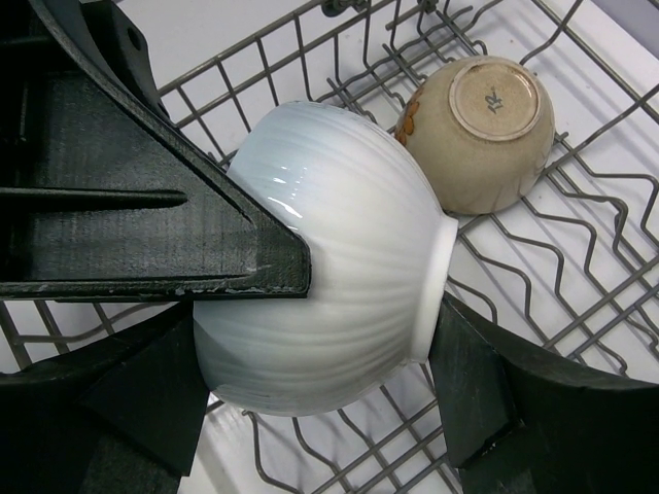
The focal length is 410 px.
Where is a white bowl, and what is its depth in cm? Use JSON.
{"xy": [327, 172], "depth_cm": 11.3}
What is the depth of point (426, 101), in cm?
27.4
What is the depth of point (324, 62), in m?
0.357
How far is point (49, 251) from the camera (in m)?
0.095
